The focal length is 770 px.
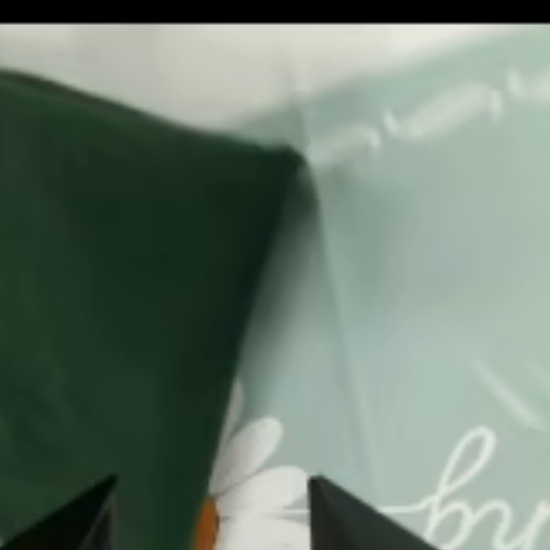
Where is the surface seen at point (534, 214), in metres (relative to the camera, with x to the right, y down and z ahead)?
(0.070, -0.016, 0.219)

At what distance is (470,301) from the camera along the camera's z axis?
0.229 metres

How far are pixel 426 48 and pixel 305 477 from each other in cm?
14.2

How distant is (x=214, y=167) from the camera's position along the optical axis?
0.850 ft

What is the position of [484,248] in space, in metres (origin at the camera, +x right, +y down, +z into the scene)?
(0.059, -0.007, 0.226)

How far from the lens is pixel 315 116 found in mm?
254

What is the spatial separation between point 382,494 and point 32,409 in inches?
5.91

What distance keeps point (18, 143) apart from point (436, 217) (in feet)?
0.517

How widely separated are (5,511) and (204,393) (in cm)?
13.0

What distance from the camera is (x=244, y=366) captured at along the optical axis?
27.3 centimetres

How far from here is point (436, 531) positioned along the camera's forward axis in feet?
0.790

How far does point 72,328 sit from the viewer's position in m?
0.291

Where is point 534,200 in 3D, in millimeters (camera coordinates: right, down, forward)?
(70, -20, 219)

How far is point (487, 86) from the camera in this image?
22.6cm

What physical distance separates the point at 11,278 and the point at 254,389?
110 millimetres

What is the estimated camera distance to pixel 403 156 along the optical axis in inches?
9.40

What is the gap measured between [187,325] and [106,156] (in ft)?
0.216

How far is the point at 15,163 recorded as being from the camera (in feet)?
0.958
